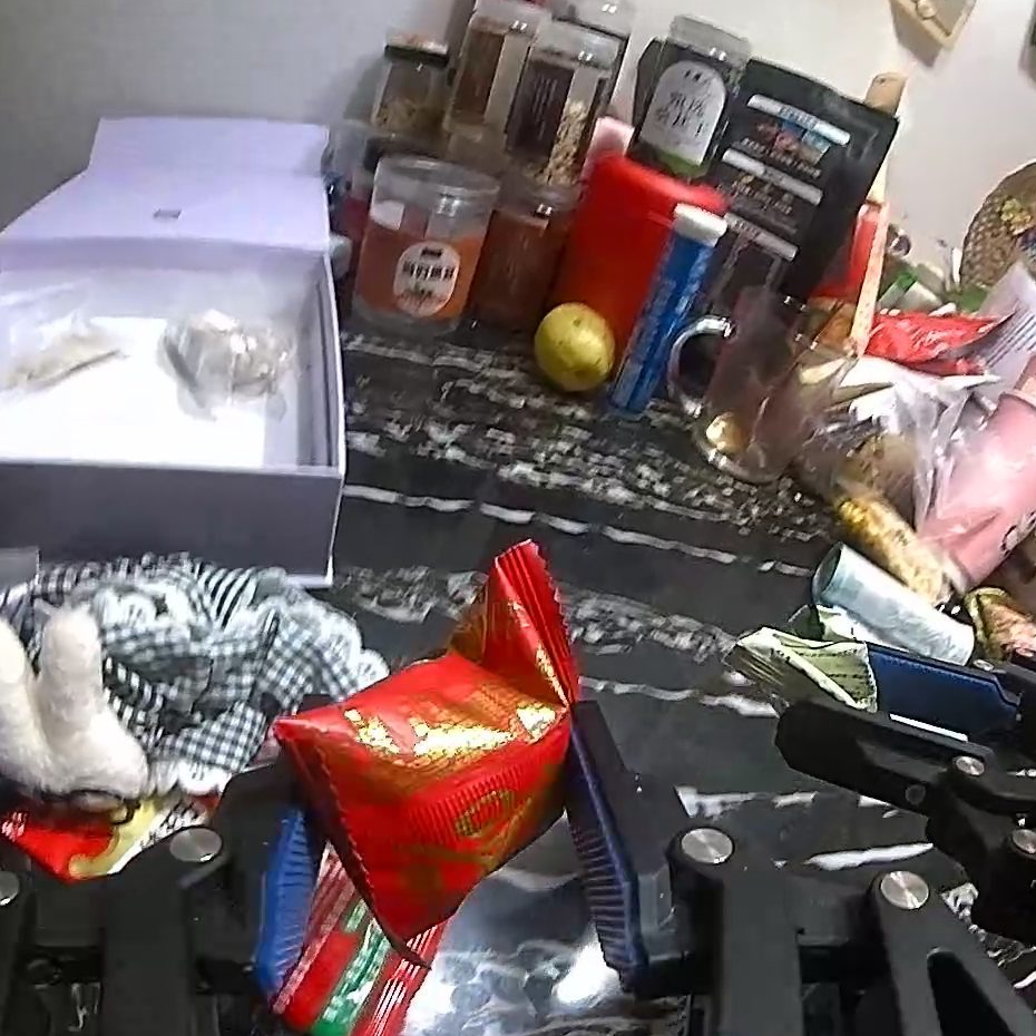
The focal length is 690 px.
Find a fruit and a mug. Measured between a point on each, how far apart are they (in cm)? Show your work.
Fruit: pixel (572, 344), depth ≈ 42.0 cm
Mug: pixel (777, 379), depth ≈ 38.9 cm
Offset across the image ≈ 13.1 cm
Depth offset = 42.0 − 38.9 = 3.1 cm
Total distance = √(offset across the image² + depth offset²) = √(13.1² + 3.1²) = 13.5 cm
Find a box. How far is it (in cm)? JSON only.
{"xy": [182, 218], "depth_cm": 39.2}
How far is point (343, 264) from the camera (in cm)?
49.4
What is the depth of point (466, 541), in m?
0.32
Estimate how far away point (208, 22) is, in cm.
46.6
